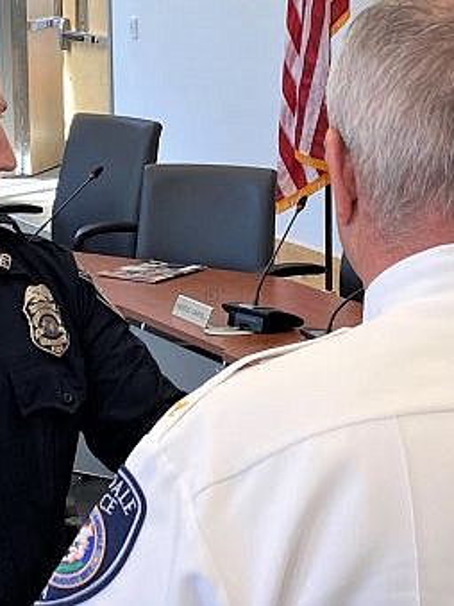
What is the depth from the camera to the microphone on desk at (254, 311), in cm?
380.9
